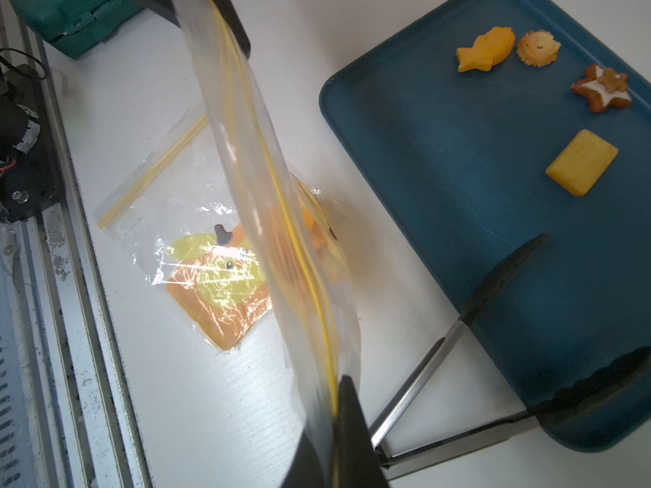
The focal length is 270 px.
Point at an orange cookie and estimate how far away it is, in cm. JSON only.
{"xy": [537, 48], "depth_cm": 28.0}
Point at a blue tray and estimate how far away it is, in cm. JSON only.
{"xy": [453, 141], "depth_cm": 27.1}
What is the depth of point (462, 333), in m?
0.232
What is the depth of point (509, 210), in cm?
25.0
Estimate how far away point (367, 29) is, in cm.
32.2
